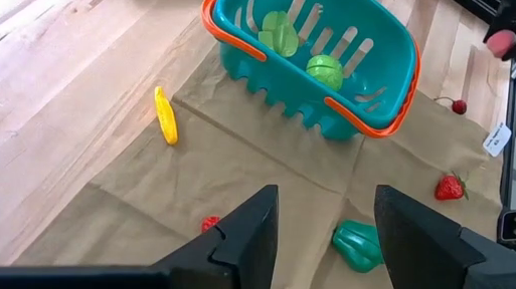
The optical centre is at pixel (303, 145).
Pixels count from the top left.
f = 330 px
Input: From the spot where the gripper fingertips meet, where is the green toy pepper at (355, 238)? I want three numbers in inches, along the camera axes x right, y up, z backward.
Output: 1.8, -3.0, -9.0
